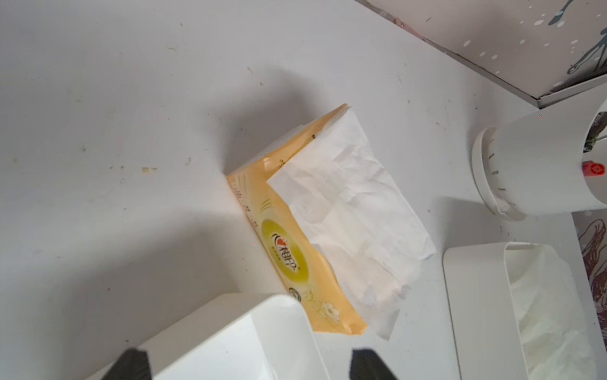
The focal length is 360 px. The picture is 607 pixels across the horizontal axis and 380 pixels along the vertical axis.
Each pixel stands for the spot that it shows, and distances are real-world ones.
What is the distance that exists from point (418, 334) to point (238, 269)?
0.196m

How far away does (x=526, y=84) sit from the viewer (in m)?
0.729

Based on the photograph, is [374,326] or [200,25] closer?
[374,326]

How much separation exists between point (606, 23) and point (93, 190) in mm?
752

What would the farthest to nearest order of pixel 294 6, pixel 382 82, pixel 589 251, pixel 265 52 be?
pixel 589 251 → pixel 382 82 → pixel 294 6 → pixel 265 52

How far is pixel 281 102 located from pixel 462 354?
28.6cm

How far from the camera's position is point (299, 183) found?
0.231 meters

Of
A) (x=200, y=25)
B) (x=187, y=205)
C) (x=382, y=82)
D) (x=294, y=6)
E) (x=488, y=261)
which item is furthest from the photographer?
(x=382, y=82)

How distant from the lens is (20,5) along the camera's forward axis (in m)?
0.187

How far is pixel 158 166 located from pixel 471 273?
1.020 feet

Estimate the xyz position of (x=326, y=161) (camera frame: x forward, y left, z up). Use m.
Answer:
(0.245, -0.013, 0.019)

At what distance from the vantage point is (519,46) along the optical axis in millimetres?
620

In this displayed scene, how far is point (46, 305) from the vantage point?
173mm

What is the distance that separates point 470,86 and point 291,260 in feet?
1.406

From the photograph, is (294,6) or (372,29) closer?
(294,6)

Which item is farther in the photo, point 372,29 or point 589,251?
point 589,251

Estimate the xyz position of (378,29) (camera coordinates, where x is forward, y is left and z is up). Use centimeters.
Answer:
(42.9, -8.5, 17.8)

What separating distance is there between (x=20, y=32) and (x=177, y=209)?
5.34 inches

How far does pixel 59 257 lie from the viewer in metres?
0.181

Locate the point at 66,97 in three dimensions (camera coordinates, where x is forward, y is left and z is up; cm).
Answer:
(19.5, 14.3, 5.1)

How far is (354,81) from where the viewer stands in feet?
1.243

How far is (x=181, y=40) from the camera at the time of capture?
254 millimetres

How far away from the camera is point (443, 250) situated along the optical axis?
415 millimetres
